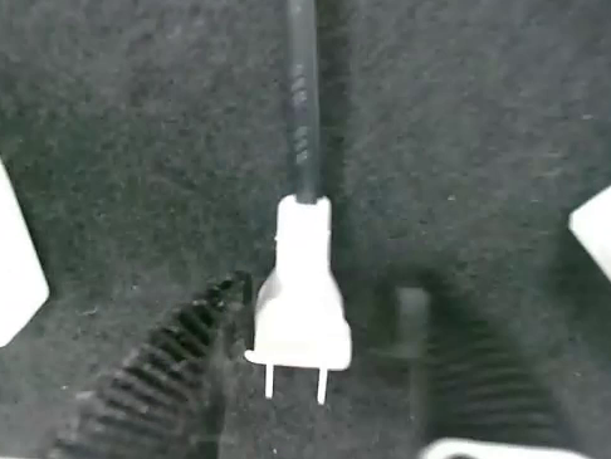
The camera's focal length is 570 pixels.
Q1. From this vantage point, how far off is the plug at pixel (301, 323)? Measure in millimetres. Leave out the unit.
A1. 118

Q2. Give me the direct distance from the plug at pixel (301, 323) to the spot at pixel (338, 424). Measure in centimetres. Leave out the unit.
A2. 4.9

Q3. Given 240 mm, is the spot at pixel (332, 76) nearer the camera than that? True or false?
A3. True.

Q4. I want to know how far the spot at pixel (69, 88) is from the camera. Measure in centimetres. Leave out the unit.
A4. 11.0

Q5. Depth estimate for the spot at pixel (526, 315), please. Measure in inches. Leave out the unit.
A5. 5.3

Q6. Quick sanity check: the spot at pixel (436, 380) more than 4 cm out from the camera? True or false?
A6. True.

